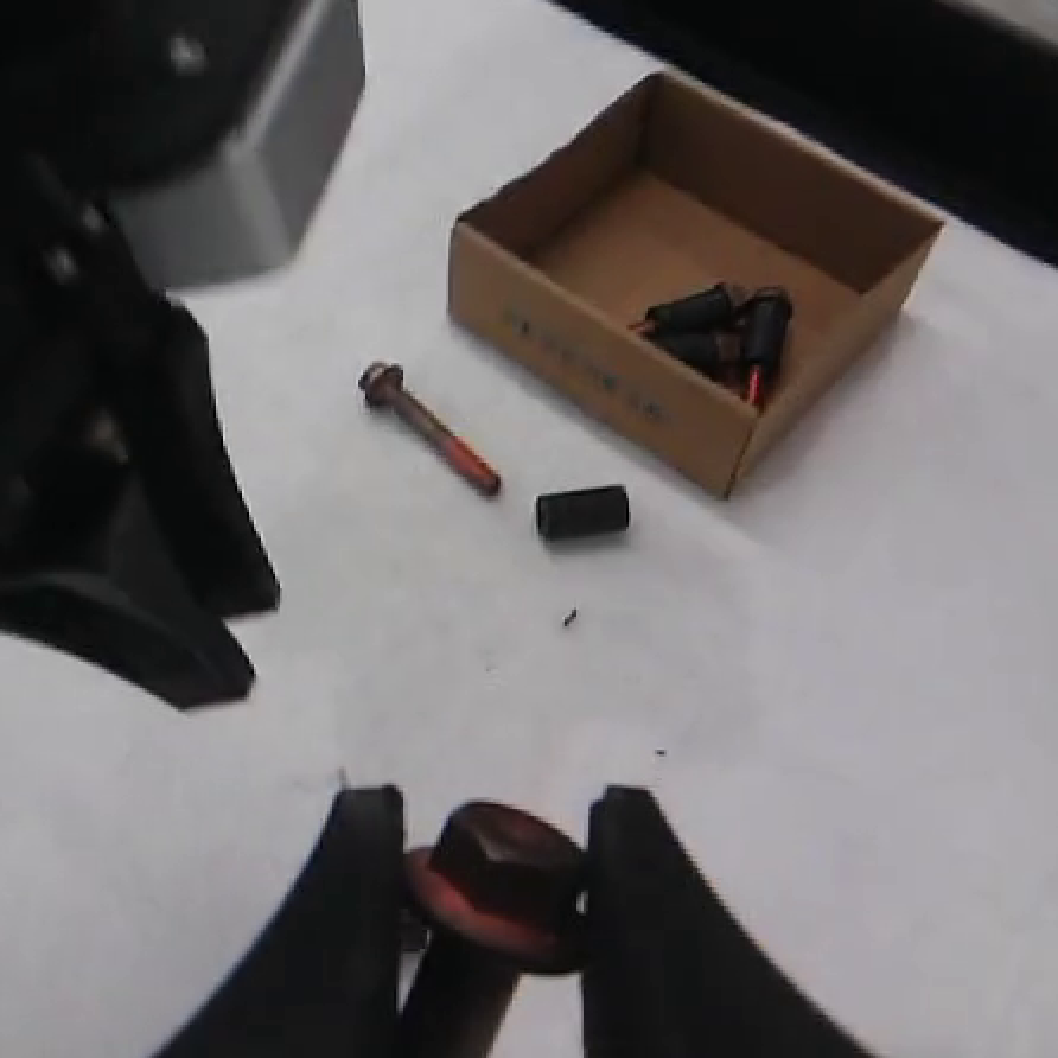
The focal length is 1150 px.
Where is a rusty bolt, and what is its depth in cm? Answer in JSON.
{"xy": [496, 886], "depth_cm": 10.0}
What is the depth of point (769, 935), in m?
0.382
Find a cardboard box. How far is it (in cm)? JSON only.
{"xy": [551, 295], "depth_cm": 46.3}
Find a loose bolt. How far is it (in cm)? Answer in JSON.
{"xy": [430, 428], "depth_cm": 47.8}
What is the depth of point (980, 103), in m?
0.593
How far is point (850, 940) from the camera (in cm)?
38.4
